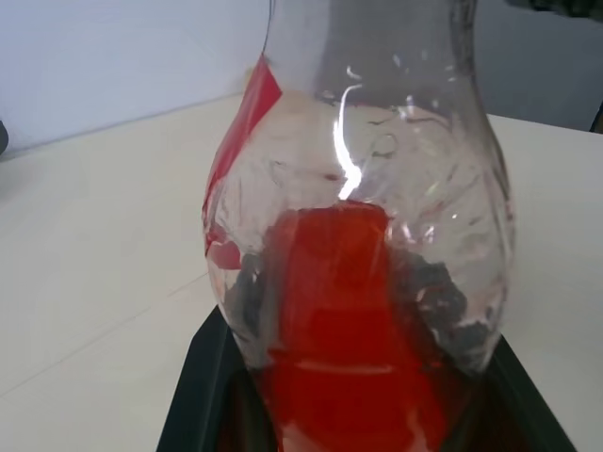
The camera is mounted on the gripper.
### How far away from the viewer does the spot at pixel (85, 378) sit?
204 millimeters.

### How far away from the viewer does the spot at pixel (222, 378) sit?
62 millimeters.

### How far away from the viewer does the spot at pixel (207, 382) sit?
61 millimeters.

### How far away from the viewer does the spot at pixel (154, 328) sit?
233 millimeters.

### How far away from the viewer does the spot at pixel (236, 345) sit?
67 millimeters.

